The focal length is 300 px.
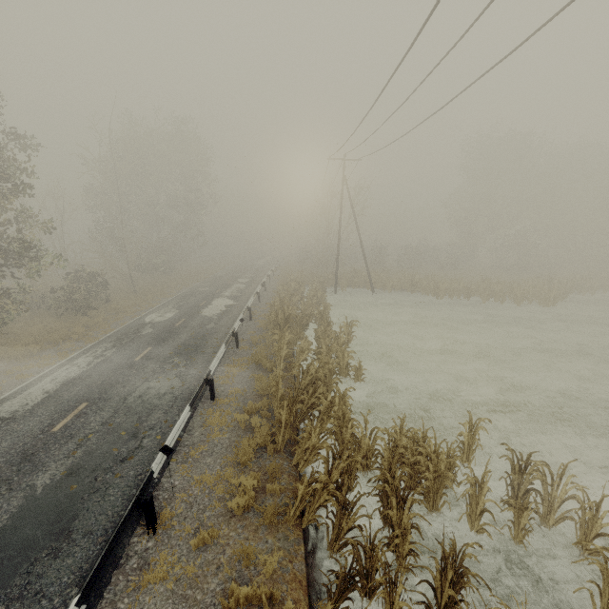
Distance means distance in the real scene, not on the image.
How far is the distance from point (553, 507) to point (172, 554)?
305 inches

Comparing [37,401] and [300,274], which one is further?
[300,274]

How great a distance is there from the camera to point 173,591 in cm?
534

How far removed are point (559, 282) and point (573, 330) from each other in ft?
32.3

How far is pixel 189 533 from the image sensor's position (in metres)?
6.36

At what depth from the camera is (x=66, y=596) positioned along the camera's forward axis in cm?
514

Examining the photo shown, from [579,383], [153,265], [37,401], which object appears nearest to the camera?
[37,401]

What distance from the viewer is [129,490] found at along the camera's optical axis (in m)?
7.21

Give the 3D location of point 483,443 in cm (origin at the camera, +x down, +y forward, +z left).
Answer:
(440, 962, -567)

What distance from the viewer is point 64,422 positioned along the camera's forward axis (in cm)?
964

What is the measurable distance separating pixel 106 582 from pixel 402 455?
21.4 ft

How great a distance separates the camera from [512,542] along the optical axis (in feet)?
21.6

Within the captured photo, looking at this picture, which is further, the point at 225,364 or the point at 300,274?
the point at 300,274

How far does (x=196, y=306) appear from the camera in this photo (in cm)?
2362

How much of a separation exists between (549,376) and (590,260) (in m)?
34.6

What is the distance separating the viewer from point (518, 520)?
6258mm

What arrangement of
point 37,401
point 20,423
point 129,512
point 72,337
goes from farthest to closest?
point 72,337, point 37,401, point 20,423, point 129,512

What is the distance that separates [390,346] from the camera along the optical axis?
1756 centimetres

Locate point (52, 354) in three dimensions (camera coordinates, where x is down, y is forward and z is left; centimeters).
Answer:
(258, 1570, 1298)

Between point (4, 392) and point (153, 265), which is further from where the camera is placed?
point (153, 265)

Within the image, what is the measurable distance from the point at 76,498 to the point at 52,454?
212 cm

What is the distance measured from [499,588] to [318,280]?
27451 millimetres
